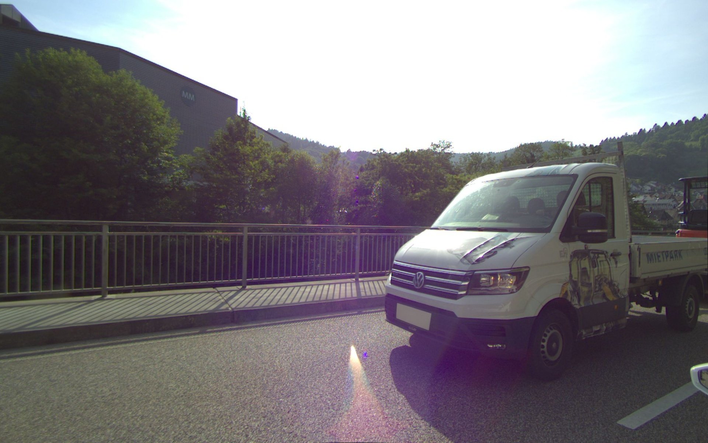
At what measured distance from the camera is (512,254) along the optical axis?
4155mm

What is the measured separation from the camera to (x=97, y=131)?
23775mm

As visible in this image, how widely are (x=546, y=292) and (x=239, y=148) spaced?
1141 inches

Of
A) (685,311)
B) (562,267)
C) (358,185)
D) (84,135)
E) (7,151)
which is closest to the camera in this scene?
(562,267)

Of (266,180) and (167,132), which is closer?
(167,132)

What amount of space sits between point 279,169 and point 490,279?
30612mm

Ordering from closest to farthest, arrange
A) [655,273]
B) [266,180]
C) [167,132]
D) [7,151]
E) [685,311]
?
[655,273], [685,311], [7,151], [167,132], [266,180]

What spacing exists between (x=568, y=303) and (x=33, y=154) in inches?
1152

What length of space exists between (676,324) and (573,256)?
3.36 m

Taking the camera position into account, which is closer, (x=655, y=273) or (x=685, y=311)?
(x=655, y=273)

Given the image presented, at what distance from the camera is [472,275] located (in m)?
4.46

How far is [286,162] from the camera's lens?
3230cm

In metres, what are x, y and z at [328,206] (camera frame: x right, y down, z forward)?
(-2.40, -1.44, 31.21)

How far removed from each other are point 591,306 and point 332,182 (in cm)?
2824

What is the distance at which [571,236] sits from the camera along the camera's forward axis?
4.15 meters

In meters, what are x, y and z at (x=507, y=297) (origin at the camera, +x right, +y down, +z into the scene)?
(1.66, 0.78, 4.00)

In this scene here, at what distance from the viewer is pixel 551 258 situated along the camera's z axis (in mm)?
3936

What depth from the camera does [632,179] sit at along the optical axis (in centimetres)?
479

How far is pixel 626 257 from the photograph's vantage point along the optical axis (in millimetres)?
4465

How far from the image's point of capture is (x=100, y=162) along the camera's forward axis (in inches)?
970

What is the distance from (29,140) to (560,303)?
1280 inches

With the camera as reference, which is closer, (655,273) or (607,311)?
(607,311)

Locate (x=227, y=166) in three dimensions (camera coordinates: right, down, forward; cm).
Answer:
(-1105, -472, 3109)
